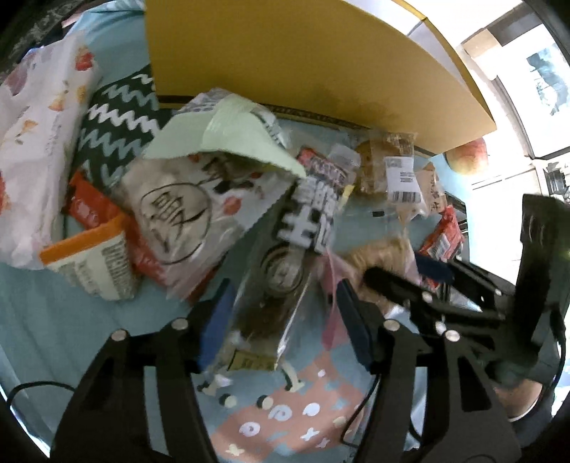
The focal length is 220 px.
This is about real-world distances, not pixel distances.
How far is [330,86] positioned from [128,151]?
15.8 cm

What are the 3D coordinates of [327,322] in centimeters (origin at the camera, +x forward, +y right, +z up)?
(16.1, 3.5, -7.6)

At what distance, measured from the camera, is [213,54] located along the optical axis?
97 millimetres

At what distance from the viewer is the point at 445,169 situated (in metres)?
0.261

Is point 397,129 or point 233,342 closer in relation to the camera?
point 233,342

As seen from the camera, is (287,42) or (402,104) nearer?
(287,42)

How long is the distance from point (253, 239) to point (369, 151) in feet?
0.389

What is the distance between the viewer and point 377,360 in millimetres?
60

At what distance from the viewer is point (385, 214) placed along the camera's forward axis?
0.593ft

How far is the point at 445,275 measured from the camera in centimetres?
14.8

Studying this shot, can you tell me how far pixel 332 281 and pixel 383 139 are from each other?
0.126 metres

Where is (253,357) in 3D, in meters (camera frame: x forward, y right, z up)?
(0.113, -0.018, -0.077)

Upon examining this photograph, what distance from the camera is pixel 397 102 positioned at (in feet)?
0.464

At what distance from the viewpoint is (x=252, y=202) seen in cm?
10.3

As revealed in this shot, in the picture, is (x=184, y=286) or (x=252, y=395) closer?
(x=184, y=286)

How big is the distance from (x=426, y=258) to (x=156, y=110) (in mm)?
266

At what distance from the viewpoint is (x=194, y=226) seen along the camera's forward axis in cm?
9.9

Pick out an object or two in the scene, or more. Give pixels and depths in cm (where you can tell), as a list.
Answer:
- pale blue table (43,321)
- yellow cardboard box (303,64): 11.2 cm
- grey pouch (178,214): 9.9 cm
- orange-edged packet (89,256)
- pale green wrapper (232,135)
